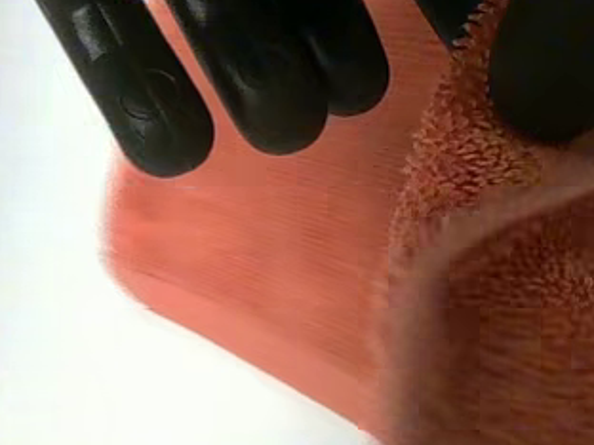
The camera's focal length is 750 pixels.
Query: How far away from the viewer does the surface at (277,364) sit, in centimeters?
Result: 25.3
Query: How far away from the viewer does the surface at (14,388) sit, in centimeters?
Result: 43.0
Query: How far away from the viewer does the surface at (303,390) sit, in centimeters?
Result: 24.3
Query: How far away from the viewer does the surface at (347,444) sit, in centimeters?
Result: 22.7
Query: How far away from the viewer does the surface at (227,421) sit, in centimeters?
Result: 27.3
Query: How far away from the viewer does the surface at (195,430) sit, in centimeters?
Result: 28.8
